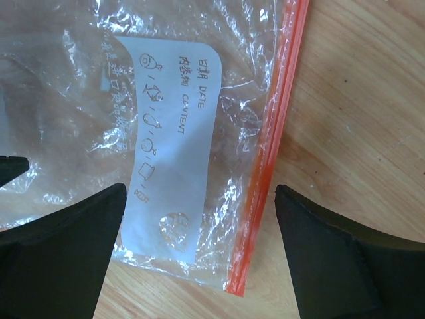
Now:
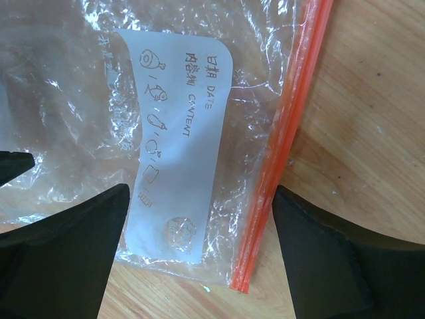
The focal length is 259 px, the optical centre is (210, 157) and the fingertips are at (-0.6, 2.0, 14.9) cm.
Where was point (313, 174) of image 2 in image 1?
[293, 170]
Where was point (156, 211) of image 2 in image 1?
[152, 206]
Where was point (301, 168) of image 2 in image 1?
[283, 165]
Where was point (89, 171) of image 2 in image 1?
[84, 172]
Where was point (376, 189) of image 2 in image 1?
[348, 181]
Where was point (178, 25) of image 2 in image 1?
[172, 32]
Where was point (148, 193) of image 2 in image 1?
[144, 189]
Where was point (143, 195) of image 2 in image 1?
[140, 192]
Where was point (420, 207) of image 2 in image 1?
[385, 196]
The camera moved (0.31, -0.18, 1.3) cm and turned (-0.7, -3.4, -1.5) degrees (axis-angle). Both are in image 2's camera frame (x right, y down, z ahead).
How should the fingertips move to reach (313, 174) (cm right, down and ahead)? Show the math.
In image 1: (293, 170)
Lens distortion: small
With the camera's turn undone = (293, 170) rotated by (0.7, 3.4, 1.5) degrees = (310, 169)
Shift in y = 169 - 174 = -5 px, too small to triangulate
Depth by eye ≈ 14.4 cm
Right of the camera = (x - centre x) × depth / focal length = (313 - 210) × 14.4 / 259 = 5.7 cm
Down from the camera = (y - centre y) × depth / focal length = (174 - 157) × 14.4 / 259 = 0.9 cm
From the fingertips = (right, down, depth) - fingertips = (5.7, 0.9, 14.4) - (-0.6, 2.0, 14.9) = (6.3, -1.1, -0.5) cm
Between the fingers? no
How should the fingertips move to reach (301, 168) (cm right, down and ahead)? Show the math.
In image 1: (283, 165)
Lens distortion: small
With the camera's turn undone = (283, 165) rotated by (0.7, 3.4, 1.5) degrees = (300, 164)
Shift in y = 164 - 168 = -4 px, too small to triangulate
Depth by eye ≈ 14.4 cm
Right of the camera = (x - centre x) × depth / focal length = (301 - 210) × 14.4 / 259 = 5.1 cm
Down from the camera = (y - centre y) × depth / focal length = (168 - 157) × 14.4 / 259 = 0.6 cm
From the fingertips = (right, down, depth) - fingertips = (5.1, 0.6, 14.4) - (-0.6, 2.0, 14.9) = (5.7, -1.4, -0.5) cm
Between the fingers? no
